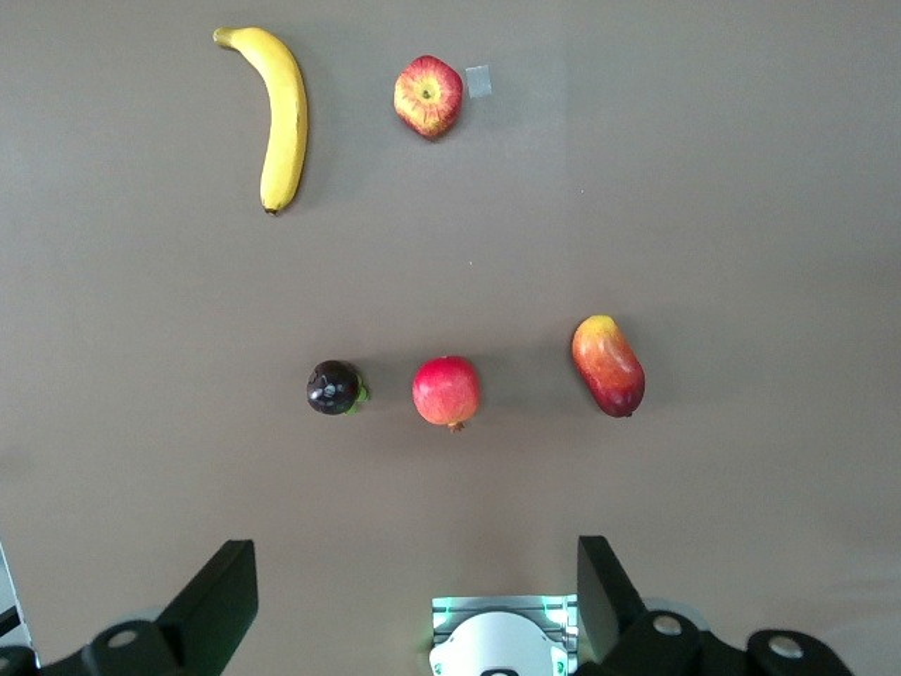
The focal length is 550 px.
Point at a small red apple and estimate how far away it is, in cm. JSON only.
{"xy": [430, 85], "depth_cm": 53.0}
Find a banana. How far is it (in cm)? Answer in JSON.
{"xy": [258, 45], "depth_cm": 55.4}
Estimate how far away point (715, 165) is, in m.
0.589
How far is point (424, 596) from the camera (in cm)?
74.1
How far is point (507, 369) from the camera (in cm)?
65.5
